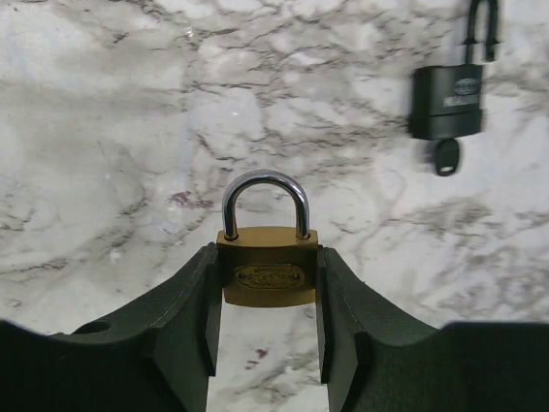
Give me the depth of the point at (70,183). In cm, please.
around 19 centimetres
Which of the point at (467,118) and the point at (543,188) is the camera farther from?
the point at (543,188)
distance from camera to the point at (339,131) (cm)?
around 25 centimetres
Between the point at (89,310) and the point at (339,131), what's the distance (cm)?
around 19 centimetres
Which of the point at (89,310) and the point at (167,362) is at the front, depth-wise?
the point at (167,362)
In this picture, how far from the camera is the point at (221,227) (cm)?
around 23 centimetres
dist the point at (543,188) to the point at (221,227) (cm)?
around 34 centimetres
